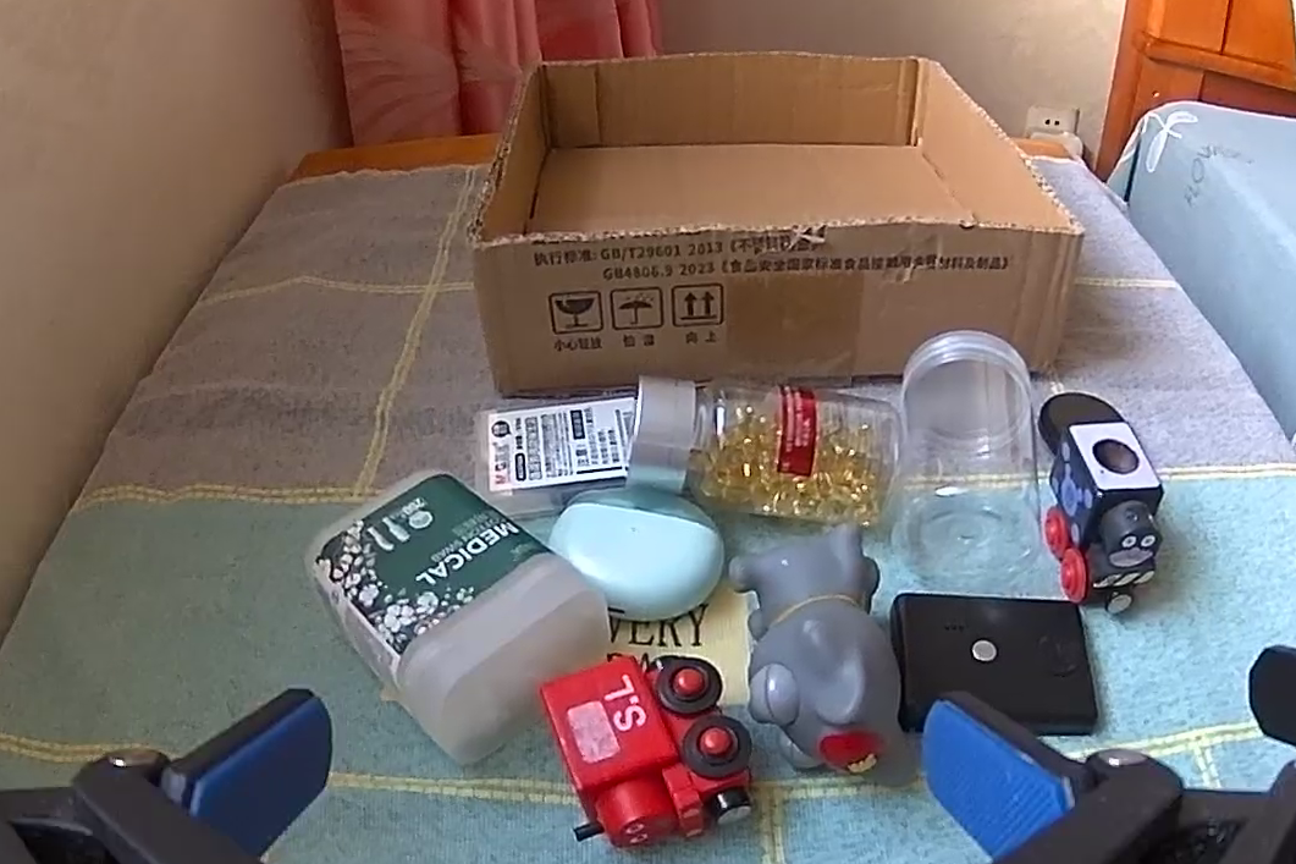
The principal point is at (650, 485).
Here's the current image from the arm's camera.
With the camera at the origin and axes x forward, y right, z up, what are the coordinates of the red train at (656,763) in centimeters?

(23.6, 0.7, -7.4)

